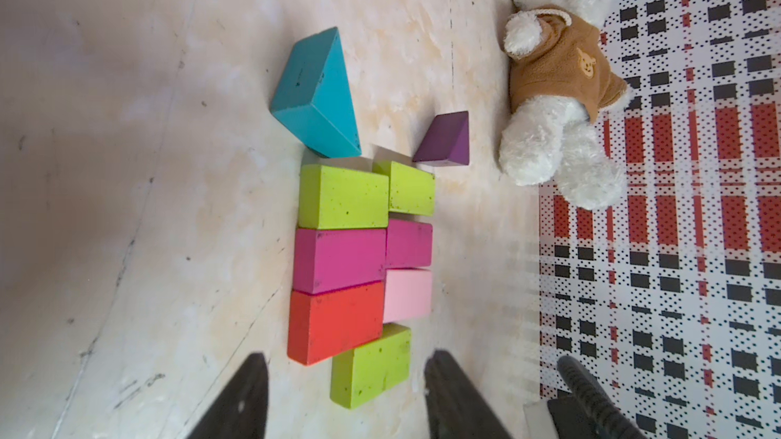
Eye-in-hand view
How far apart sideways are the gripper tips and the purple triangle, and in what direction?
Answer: 73 mm right.
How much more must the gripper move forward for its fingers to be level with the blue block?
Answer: ~83 mm.
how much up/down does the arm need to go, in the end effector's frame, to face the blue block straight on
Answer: 44 mm up.
